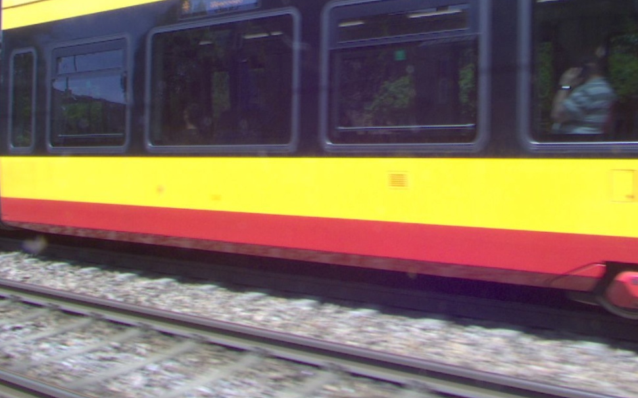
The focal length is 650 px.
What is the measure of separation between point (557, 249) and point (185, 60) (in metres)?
4.07

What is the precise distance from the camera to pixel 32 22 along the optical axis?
8.23m

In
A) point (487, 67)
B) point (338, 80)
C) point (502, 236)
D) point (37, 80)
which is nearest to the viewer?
point (502, 236)

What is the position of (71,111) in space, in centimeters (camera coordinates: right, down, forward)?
(-288, -99, 767)

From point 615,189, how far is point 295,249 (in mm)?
2814

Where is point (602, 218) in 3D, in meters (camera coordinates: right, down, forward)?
(1.95, 0.13, 4.36)

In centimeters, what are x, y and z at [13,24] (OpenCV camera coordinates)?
(-399, -221, 859)

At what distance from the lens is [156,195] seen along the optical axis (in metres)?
7.00

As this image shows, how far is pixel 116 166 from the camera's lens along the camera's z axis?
7.33 meters

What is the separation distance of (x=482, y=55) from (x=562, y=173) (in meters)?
3.20

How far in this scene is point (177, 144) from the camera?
669cm

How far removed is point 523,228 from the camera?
185 inches

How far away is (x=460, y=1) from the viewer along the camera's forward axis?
191 inches

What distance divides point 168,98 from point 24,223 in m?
3.19

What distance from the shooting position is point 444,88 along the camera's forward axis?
271 inches

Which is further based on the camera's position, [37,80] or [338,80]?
[37,80]

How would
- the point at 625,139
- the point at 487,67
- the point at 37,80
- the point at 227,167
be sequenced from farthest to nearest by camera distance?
1. the point at 37,80
2. the point at 487,67
3. the point at 227,167
4. the point at 625,139

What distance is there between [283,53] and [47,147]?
3171 millimetres

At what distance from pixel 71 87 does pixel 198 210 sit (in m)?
2.62

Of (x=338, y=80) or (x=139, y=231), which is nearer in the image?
(x=338, y=80)

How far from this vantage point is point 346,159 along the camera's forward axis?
5561 millimetres

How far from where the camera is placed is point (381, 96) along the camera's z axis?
17.6 ft

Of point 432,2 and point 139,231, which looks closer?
point 432,2
